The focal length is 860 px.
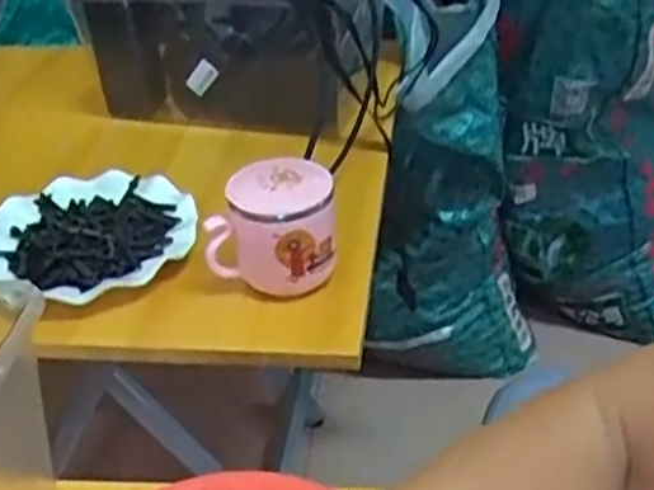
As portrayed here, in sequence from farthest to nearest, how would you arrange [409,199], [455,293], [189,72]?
1. [455,293]
2. [409,199]
3. [189,72]

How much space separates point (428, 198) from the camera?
3.530 ft

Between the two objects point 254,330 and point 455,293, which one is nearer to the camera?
point 254,330

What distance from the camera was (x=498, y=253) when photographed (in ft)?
3.98

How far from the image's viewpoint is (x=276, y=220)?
2.029 ft

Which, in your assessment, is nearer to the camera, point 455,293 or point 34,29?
point 455,293

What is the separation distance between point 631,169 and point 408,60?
1.372 ft

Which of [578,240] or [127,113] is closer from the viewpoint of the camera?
[127,113]

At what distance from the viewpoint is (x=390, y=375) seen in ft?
4.11

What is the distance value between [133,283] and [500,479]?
0.40 metres

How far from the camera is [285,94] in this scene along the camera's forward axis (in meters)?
0.94

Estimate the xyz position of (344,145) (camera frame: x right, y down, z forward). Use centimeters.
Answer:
(1.7, -9.5, 81.9)

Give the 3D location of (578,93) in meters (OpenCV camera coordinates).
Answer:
(0.306, -0.185, 1.049)

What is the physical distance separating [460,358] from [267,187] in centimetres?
68.3

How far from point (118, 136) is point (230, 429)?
456mm

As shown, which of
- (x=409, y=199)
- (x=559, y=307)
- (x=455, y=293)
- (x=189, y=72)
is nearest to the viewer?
(x=189, y=72)

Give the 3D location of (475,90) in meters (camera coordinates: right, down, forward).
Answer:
(0.173, -0.179, 1.002)

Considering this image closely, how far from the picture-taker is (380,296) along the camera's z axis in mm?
1132

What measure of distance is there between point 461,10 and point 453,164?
18.0 cm

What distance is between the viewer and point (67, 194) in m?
0.77

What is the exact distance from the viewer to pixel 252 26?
92.5 centimetres

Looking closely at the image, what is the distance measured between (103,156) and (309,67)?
0.25 m

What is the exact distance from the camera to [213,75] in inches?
34.37
